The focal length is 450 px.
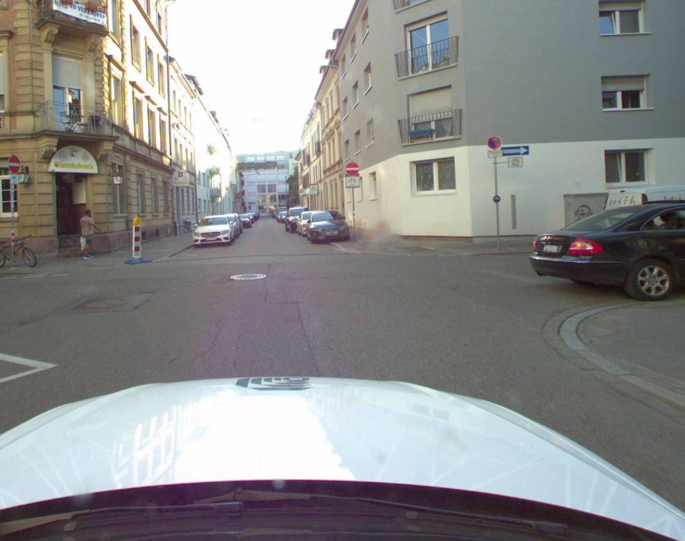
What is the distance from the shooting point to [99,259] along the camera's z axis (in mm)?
15154

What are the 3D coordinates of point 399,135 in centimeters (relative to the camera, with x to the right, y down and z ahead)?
(217, -532, 1796)

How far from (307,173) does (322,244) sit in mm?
39829

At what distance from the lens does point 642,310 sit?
701 centimetres

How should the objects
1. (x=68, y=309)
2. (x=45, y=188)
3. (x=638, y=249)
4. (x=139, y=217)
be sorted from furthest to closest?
1. (x=139, y=217)
2. (x=45, y=188)
3. (x=638, y=249)
4. (x=68, y=309)

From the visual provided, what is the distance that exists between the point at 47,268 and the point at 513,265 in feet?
43.4

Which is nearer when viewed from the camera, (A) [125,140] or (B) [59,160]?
(B) [59,160]

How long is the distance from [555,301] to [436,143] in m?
10.7

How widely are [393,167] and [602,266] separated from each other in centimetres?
1230

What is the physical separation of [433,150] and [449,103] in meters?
1.77

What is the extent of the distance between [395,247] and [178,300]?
10.3 m

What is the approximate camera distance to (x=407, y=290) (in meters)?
8.33

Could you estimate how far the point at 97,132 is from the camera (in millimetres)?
15657

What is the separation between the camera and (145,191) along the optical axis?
22.2 metres

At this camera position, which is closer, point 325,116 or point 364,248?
point 364,248

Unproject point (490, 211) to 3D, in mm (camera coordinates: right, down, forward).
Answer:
(4964, -2108, 16526)

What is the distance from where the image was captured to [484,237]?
16.6 metres

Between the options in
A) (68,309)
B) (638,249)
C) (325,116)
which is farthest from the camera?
(325,116)

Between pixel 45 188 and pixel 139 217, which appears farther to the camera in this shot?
pixel 139 217

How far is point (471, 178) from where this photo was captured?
16.7 metres

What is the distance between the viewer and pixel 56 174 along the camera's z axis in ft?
49.0

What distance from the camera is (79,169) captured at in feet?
49.9

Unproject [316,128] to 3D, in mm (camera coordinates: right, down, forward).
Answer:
(-2928, -14725, 46129)
